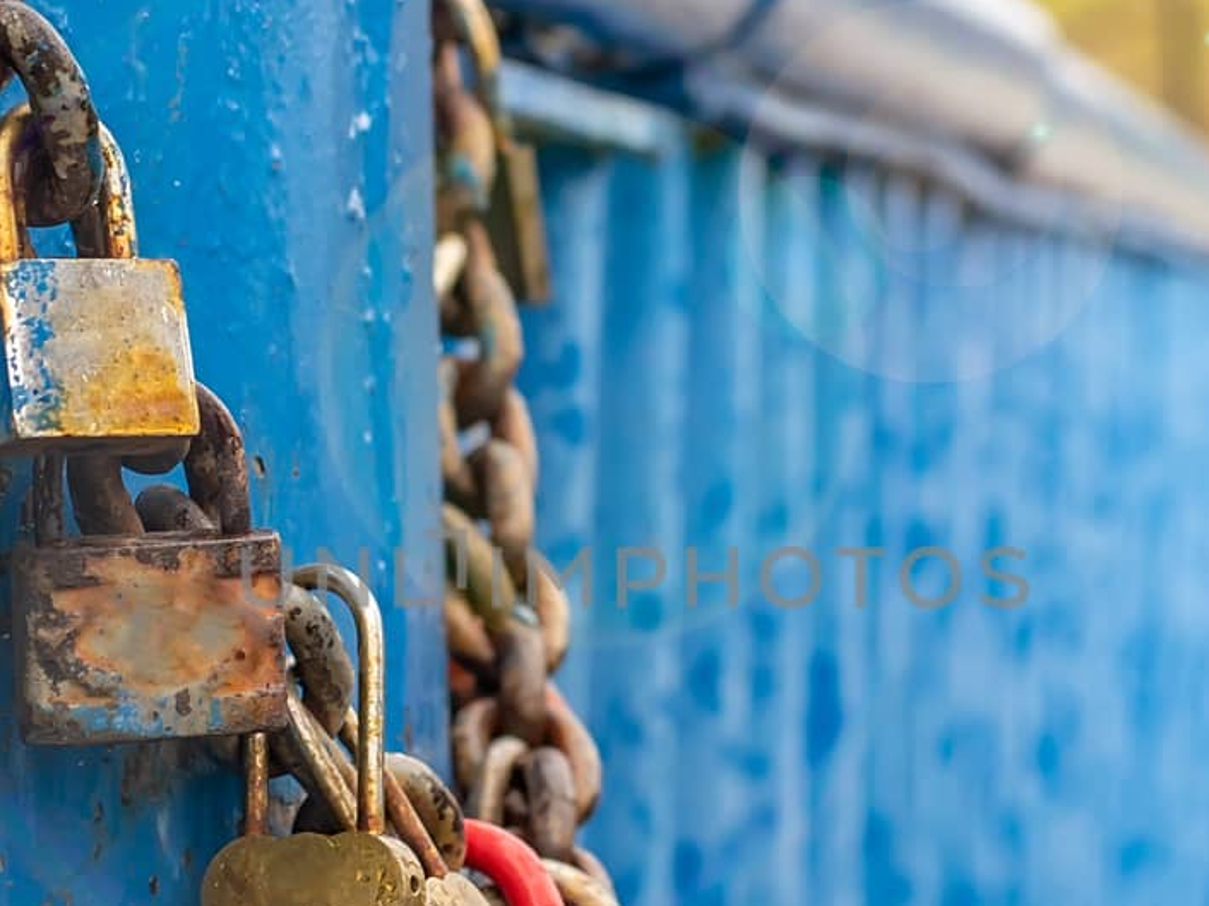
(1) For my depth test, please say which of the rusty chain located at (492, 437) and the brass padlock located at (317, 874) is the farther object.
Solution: Between the rusty chain located at (492, 437) and the brass padlock located at (317, 874), the greater distance from the camera belongs to the rusty chain.
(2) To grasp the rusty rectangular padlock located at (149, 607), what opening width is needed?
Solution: The estimated width of the rusty rectangular padlock located at (149, 607) is 2.1 inches.
